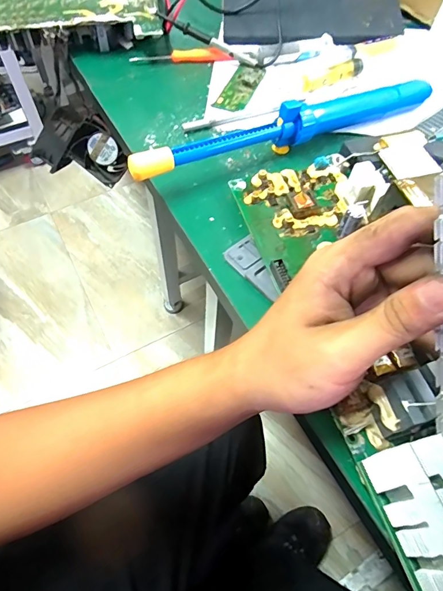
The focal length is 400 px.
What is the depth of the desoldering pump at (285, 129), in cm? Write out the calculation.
Edge pixels: (129, 169), (429, 85)
Actual span ≈ 27.3 cm
Apparent span = √((429 - 129)² + (169 - 85)²) = 312 px
Distance from the camera = focal length · actual span / apparent span = 400 · 27.3 / 312 = 35.0 cm
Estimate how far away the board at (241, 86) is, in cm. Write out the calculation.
Edge pixels: (211, 105), (265, 70)
Actual span ≈ 6.7 cm
Apparent span = √((265 - 211)² + (105 - 70)²) = 64 px
Distance from the camera = focal length · actual span / apparent span = 400 · 6.7 / 64 = 41.9 cm
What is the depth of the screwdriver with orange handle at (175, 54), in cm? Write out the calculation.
Edge pixels: (129, 59), (228, 54)
Actual span ≈ 11.3 cm
Apparent span = √((228 - 129)² + (59 - 54)²) = 99 px
Distance from the camera = focal length · actual span / apparent span = 400 · 11.3 / 99 = 45.7 cm
